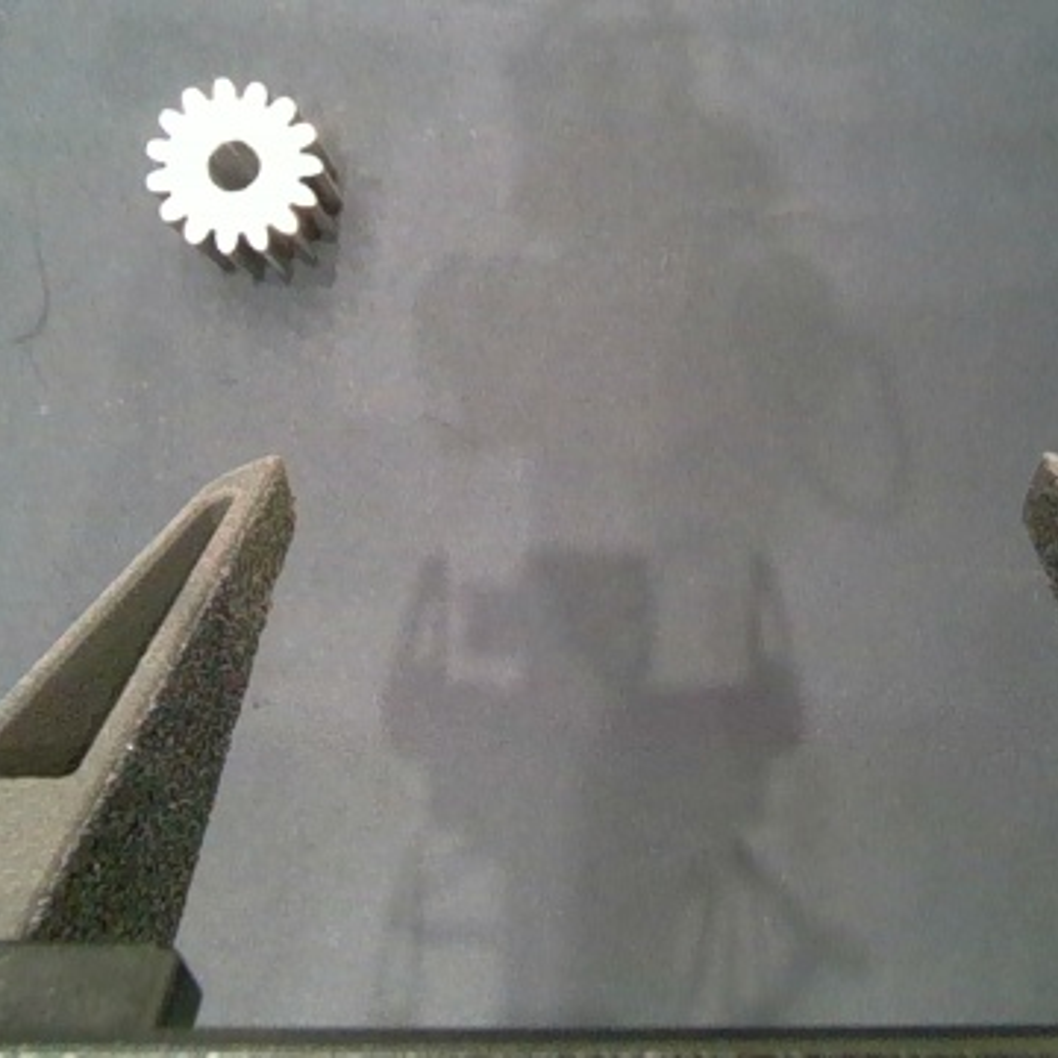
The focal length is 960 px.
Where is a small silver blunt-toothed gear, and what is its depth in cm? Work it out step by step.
Location: (242, 180)
Endpoints: (194, 246), (294, 108)
Span in the image = √((294 - 194)² + (246 - 108)²) = 170 px
Actual span ≈ 4.9 cm
Distance from the camera = focal length × actual span / span in the image = 960 × 4.9 / 170 = 27.7 cm
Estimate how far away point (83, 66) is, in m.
0.30
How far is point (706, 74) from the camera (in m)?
0.31
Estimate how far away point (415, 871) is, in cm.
30.4
